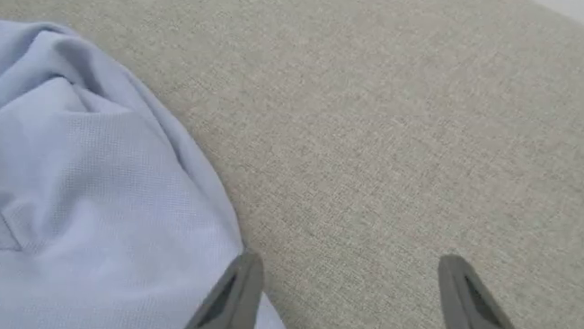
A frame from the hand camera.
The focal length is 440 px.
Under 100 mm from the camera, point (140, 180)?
Nope.
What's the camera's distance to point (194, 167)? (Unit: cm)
21.8 cm.
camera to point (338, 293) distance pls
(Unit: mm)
186 mm.
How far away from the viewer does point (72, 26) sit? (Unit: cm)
30.7 cm.
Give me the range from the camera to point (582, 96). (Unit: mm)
254 mm.
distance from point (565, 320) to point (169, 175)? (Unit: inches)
7.1 in.
